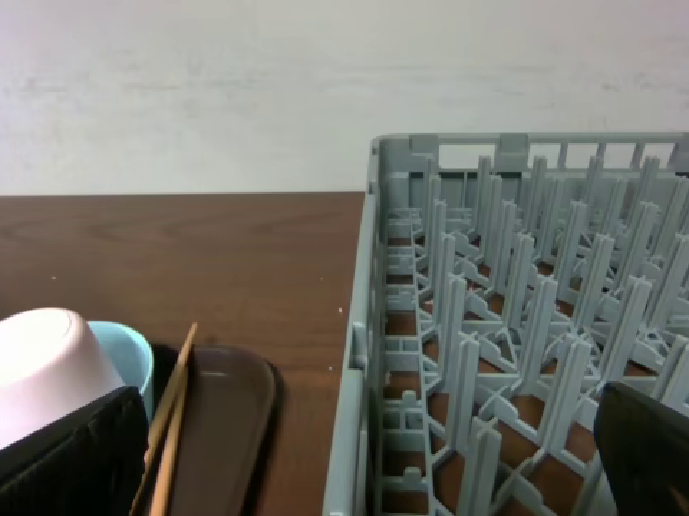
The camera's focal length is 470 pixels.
1. If the tray at 630,288 were slid sideways to the nearer side edge of the photo, which edge would it reach, left or right?
right
2. When adding a border on one side to centre the pale round cup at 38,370, which side gets the border, left or right?
left
